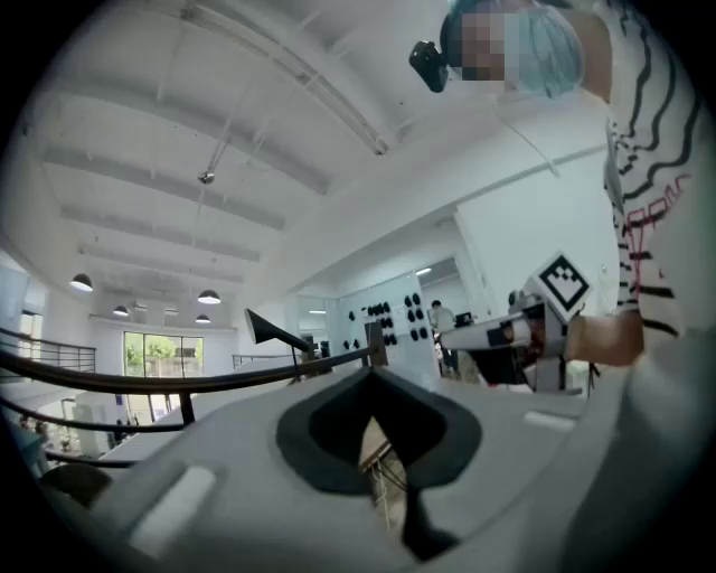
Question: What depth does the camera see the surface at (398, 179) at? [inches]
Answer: I'd say 75.0 in.

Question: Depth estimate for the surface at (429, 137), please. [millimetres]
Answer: The surface at (429, 137) sits about 1709 mm away.

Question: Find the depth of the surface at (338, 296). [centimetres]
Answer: It's roughly 518.5 cm from the lens.

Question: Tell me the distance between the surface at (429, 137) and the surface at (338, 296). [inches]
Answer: ~176.7 in

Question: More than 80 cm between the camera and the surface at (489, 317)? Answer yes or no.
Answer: Yes

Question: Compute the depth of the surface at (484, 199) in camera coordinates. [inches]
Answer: Roughly 53.5 in from the viewpoint.

